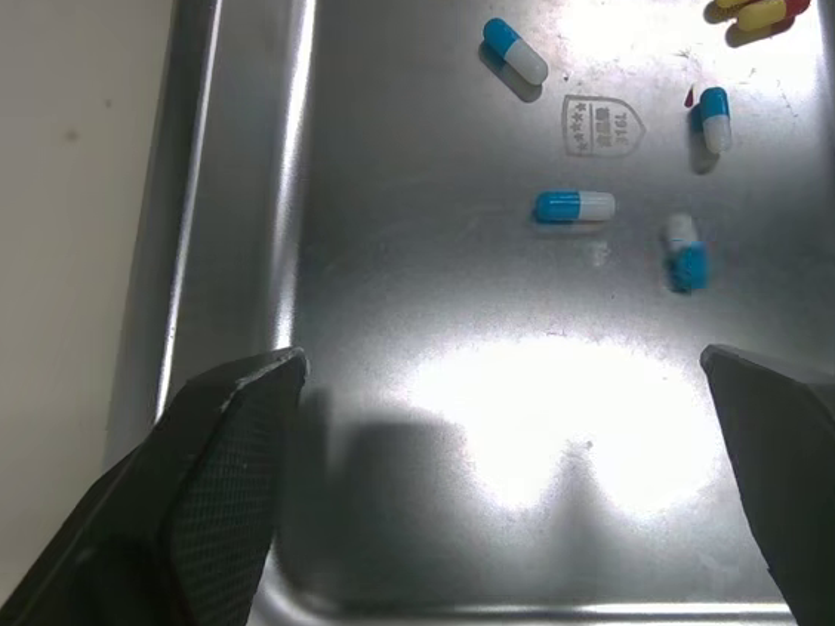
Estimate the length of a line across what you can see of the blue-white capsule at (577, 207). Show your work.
True span ≈ 2.1 cm
Endpoints: (533, 207), (615, 207)
Apparent span = 615 − 533 = 82 px
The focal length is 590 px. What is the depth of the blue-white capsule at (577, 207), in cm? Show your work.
Depth = focal length × true span ÷ apparent span = 590 × 2.1 ÷ 82 = 15.1 cm
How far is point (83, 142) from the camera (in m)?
0.148
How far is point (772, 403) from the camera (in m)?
0.080
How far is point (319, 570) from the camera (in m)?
0.125
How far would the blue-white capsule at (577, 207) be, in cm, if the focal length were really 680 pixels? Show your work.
Depth = focal length × true span ÷ apparent span = 680 × 2.1 ÷ 82 = 17.4 cm
